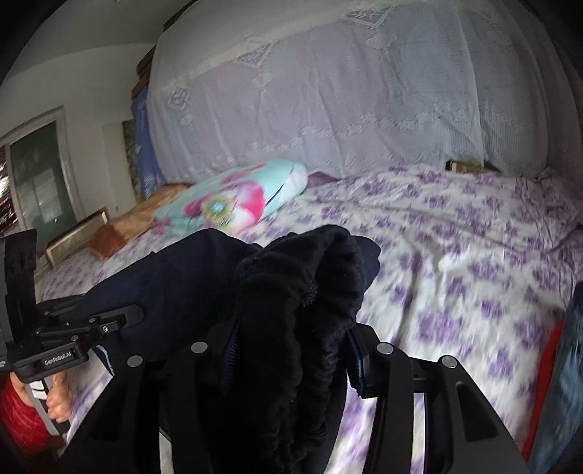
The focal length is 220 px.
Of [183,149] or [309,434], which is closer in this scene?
[309,434]

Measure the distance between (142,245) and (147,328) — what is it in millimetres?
617

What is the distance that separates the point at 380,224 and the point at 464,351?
365mm

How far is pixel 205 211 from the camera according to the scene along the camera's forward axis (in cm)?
50.4

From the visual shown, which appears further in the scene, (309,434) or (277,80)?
(277,80)

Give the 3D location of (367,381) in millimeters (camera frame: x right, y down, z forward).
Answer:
(25, 45, 63)

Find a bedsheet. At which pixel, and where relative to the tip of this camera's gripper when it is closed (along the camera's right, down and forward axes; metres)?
[456,233], offset (0.338, -0.065, 0.246)

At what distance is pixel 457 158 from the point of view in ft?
1.479

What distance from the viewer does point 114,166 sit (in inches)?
49.32

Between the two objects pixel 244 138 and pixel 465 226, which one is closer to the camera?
pixel 465 226

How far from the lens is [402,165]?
55.1 cm

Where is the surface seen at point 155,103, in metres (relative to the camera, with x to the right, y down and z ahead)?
(-0.741, -0.778, 0.855)

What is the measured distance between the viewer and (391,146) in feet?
1.819

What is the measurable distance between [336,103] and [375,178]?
0.275 meters

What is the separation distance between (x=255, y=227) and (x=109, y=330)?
488mm

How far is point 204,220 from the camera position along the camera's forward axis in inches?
20.13

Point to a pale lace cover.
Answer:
(328,91)

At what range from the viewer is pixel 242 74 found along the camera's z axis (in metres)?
0.653

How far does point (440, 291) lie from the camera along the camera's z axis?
0.938ft
